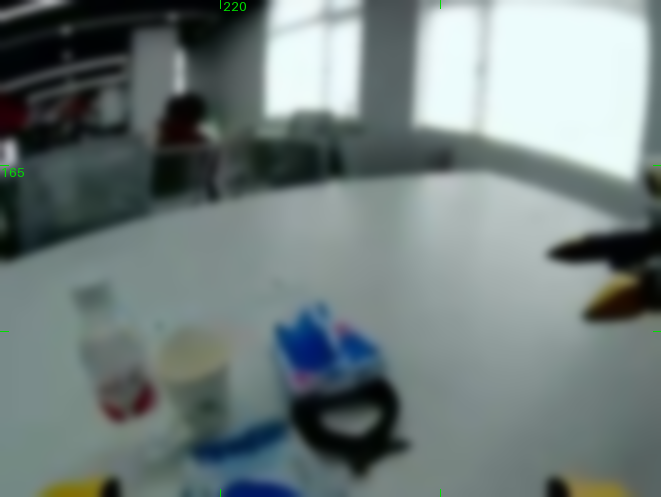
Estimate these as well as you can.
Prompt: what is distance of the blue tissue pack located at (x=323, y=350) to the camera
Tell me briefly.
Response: That's 388mm.

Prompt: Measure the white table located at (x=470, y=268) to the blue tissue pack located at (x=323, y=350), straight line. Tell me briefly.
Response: The distance is about 392mm.

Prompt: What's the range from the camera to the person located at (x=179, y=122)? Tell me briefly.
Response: Maybe 2284mm.

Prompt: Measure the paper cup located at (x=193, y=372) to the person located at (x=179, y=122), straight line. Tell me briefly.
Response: It's about 2415mm.

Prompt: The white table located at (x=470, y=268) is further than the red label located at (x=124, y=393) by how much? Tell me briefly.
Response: 426mm behind.

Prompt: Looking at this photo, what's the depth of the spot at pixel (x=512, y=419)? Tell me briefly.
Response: About 318mm.

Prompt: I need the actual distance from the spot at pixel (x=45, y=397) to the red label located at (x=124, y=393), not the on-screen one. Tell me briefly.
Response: Just about 232mm.

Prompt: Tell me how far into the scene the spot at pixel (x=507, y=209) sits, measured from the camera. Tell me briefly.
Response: It's roughly 1095mm from the lens.

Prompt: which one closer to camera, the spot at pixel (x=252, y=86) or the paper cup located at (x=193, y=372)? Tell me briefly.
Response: That would be the paper cup located at (x=193, y=372).

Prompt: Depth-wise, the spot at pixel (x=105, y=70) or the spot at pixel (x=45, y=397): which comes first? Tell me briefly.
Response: Should be the spot at pixel (x=45, y=397).

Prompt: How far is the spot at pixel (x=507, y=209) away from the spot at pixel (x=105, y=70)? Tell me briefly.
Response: Somewhere around 6558mm.

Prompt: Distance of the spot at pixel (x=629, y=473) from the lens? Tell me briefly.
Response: 225mm.

